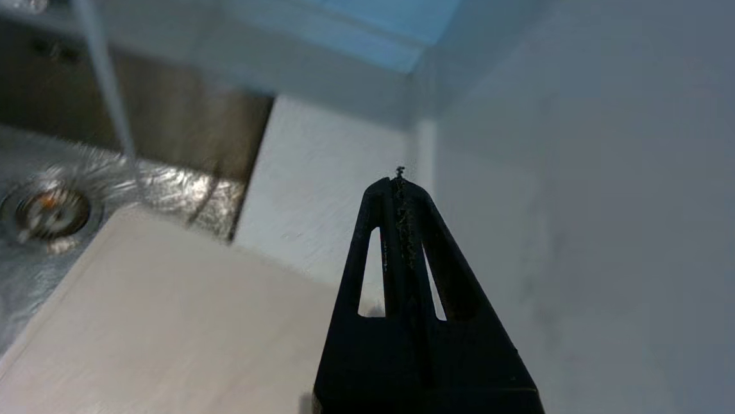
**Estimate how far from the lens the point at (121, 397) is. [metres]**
Around 0.288 m.

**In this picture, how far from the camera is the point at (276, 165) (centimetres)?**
I'd say 42.1 cm.

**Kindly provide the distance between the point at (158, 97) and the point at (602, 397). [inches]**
Around 20.5 in, point to point.

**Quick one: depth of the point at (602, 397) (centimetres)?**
I'd say 16.3 cm.

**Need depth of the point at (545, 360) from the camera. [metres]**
I'd say 0.198 m.

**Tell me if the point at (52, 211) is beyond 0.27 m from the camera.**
Yes

